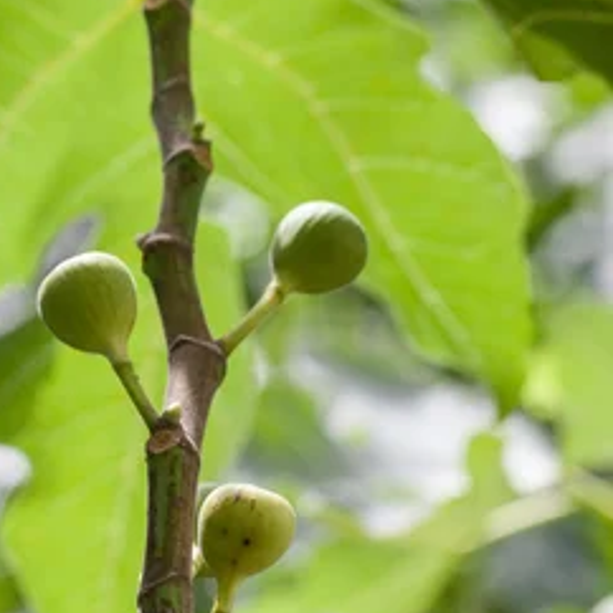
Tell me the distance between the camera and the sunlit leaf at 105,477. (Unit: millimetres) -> 820 mm.
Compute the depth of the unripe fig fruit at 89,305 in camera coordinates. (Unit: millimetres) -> 585 mm.
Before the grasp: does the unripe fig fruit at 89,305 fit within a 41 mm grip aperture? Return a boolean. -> True
